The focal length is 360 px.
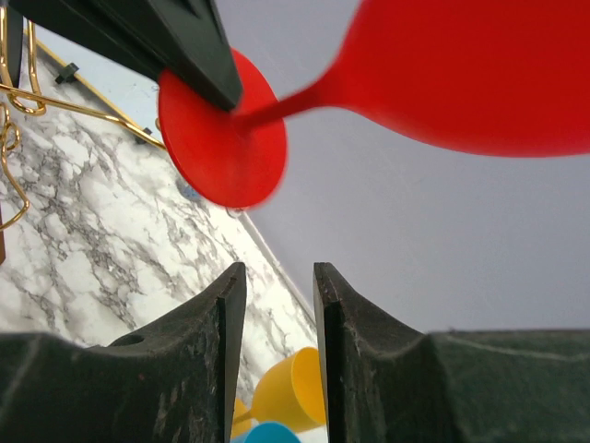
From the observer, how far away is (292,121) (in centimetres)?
69.7

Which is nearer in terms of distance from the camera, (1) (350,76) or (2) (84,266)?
(1) (350,76)

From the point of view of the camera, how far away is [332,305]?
9.6 centimetres

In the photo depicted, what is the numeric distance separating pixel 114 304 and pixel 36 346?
18.74 inches

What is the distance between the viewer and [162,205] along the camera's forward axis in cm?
60.9

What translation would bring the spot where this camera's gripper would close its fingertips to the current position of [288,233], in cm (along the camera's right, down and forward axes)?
(-1.1, 0.4, 60.7)

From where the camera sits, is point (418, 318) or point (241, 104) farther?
point (418, 318)

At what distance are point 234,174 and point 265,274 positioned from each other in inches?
22.22

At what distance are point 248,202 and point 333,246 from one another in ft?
1.858

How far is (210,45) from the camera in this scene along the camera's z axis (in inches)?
5.53

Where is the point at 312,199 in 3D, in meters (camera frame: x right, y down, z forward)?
(0.032, -0.046, 0.715)

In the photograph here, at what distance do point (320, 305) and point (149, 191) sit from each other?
0.561 meters

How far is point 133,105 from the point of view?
2.074ft

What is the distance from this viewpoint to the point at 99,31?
4.97 inches

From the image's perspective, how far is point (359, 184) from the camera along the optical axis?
669 millimetres

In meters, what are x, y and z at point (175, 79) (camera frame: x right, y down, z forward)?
(-0.046, -0.055, 0.138)

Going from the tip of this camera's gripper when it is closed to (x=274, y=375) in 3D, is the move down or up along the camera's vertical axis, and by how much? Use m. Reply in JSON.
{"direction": "down", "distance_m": 0.152}

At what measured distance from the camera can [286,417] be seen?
379mm

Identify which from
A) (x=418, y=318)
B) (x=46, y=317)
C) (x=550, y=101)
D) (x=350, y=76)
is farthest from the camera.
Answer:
(x=418, y=318)

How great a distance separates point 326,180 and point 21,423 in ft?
2.221

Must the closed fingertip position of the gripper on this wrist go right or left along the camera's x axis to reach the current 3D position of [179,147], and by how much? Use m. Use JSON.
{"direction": "left", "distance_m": 0.038}

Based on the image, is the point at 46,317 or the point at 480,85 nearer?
the point at 480,85

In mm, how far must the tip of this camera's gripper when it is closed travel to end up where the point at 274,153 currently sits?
60

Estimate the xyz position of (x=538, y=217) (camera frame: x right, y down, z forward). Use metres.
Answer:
(0.377, -0.009, 0.560)

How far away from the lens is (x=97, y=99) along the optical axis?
2.060 ft

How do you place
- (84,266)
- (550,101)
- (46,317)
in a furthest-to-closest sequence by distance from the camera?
(84,266) > (46,317) > (550,101)

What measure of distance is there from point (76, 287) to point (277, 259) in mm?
400
